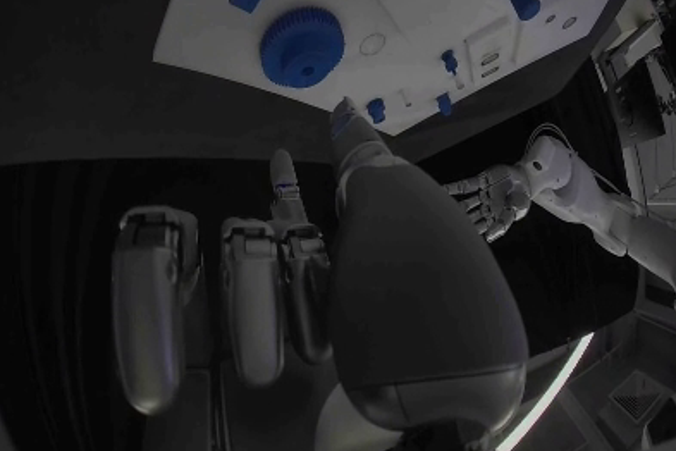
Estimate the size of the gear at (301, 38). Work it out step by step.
Physical size ≈ 5.0 cm
Edge pixels: (301, 7), (301, 88)
Size in the image = 88 − 7 = 81 px
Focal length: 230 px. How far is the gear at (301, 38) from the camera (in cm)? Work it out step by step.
Depth = focal length × physical size / size in the image = 230 × 5.0 / 81 = 14.2 cm
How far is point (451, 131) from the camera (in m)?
0.53
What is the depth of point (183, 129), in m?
0.20
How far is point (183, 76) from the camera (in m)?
0.14
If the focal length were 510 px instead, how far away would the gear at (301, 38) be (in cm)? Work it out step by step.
Depth = focal length × physical size / size in the image = 510 × 5.0 / 81 = 31.5 cm
